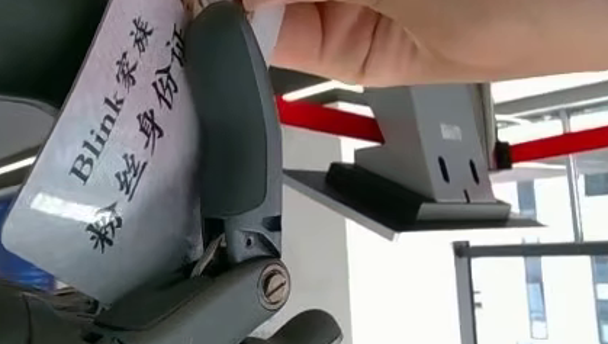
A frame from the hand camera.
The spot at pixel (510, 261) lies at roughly 4.09 m from the camera.
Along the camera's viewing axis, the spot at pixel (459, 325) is 3.96 m out.
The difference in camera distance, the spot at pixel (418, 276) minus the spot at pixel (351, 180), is 2.49 m.
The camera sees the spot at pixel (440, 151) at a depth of 1.20 m.
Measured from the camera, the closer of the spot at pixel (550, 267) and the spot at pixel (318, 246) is the spot at pixel (318, 246).
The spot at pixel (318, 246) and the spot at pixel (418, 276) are 0.69 m apart.
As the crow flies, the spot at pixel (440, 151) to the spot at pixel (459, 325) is 3.00 m.
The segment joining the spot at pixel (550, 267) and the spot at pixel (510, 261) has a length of 0.24 m.
